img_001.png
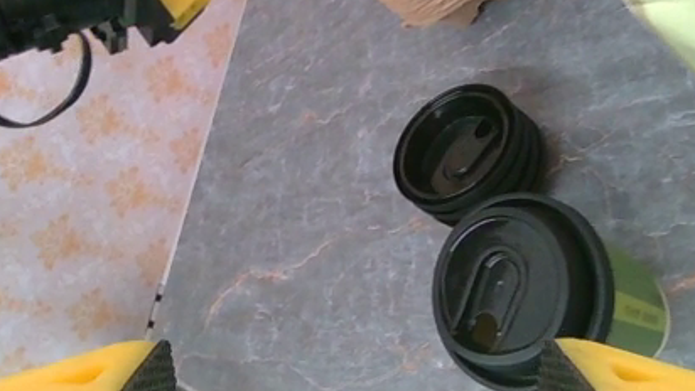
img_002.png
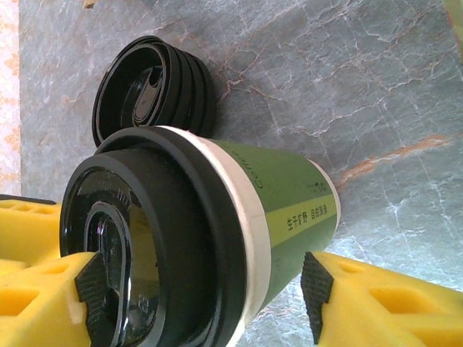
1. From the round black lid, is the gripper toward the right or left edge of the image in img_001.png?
left
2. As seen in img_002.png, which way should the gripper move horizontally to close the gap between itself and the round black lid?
left
